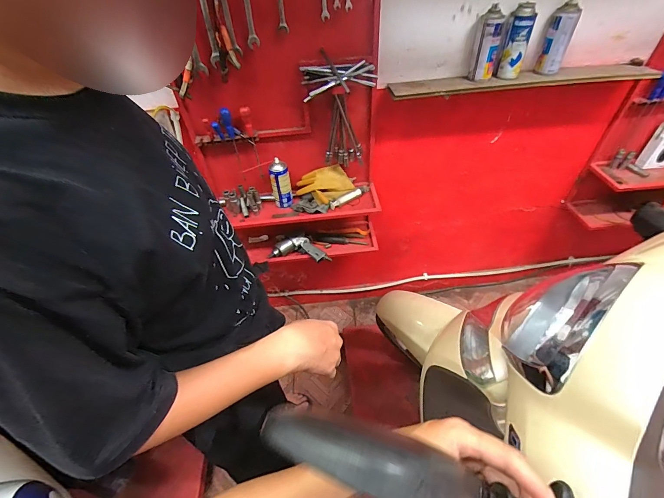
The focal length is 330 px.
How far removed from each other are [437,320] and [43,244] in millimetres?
816

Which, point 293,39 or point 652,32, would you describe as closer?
point 293,39

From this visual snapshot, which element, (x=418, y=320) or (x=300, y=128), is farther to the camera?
(x=300, y=128)

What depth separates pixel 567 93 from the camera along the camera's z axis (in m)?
1.090

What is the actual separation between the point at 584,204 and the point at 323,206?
43.74 inches

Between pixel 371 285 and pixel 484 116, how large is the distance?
902mm

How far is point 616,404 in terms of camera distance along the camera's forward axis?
12.01 inches

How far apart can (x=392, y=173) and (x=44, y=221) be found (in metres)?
1.113

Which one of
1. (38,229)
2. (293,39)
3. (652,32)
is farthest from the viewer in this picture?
(652,32)

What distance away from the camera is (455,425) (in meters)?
0.274

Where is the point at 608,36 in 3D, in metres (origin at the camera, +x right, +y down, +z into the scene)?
(0.873, -0.670, 1.049)

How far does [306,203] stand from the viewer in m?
1.173

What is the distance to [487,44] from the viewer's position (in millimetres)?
929

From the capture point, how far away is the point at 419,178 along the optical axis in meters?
1.315

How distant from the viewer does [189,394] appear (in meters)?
0.400

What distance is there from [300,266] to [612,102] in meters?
1.356

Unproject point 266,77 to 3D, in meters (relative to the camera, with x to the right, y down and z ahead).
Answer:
(-0.188, -0.490, 0.953)

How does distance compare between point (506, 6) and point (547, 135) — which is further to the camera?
point (547, 135)

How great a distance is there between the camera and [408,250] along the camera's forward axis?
1582mm

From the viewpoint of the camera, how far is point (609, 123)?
3.942 ft

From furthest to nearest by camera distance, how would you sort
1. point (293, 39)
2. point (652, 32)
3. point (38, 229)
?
point (652, 32), point (293, 39), point (38, 229)

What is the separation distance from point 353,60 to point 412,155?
0.416 m

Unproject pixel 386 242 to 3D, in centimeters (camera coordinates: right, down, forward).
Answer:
(25.1, -3.1, 154.8)
